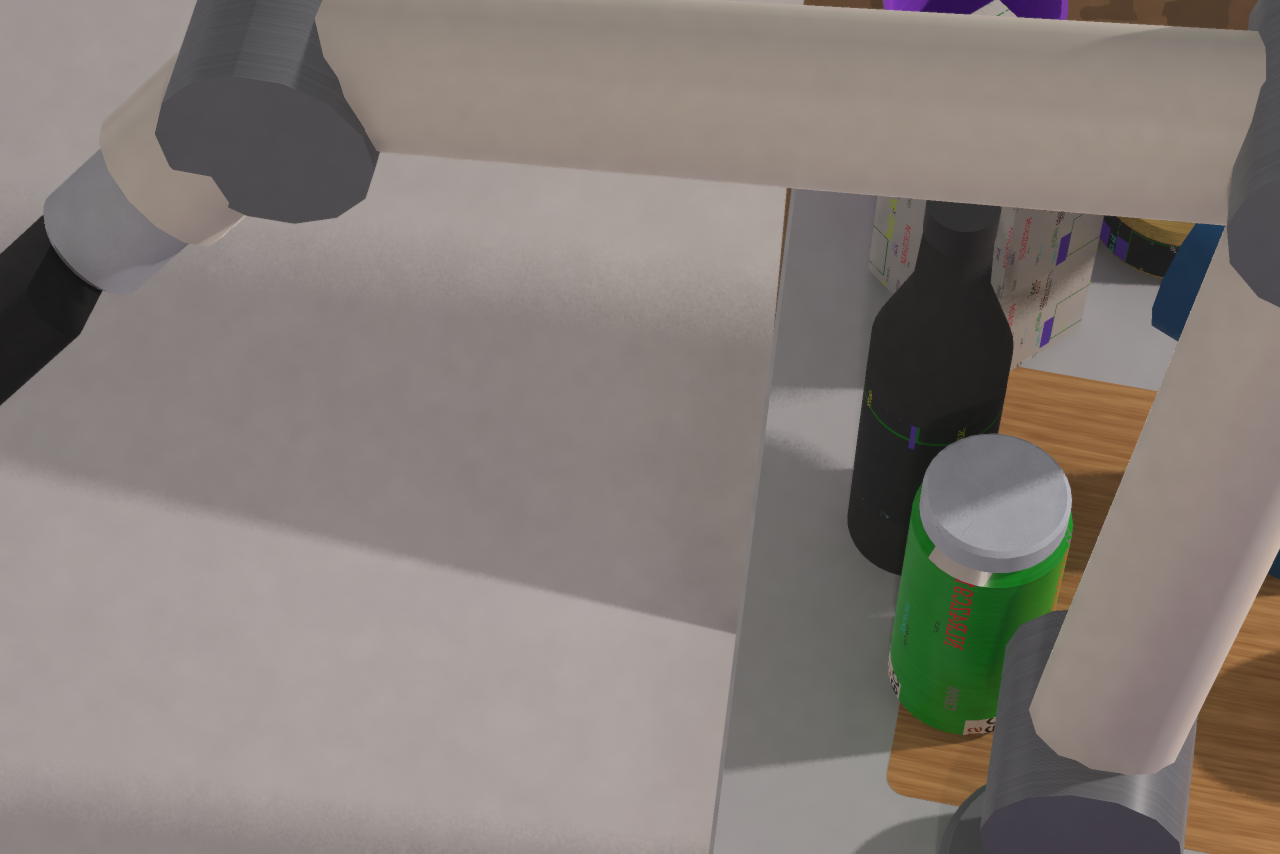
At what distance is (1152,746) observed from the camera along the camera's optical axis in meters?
1.283

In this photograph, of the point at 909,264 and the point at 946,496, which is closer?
the point at 946,496

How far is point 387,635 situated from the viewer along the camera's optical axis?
8.395 feet

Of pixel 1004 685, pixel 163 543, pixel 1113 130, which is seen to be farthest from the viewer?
pixel 163 543

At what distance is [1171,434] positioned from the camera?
1.139 meters

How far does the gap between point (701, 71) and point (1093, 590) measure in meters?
0.256

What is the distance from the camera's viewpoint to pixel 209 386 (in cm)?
268.4

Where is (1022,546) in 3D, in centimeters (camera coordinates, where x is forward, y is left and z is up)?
(138.5, -15.3, -4.8)

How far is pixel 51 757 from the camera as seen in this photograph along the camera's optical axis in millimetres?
2494

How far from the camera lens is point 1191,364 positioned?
1.111 metres

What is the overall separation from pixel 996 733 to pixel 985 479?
4.48 inches

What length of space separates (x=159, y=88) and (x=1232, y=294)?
38.7 cm

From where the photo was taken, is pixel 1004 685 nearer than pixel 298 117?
No

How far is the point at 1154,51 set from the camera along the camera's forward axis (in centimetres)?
104.0

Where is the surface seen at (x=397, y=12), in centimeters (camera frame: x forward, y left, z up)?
(116.8, 8.2, 14.0)

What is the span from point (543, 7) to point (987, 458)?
13.77 inches

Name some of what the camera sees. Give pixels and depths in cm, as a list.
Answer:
- bottle [928, 374]: 142.8 cm

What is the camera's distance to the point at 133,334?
2.711 meters
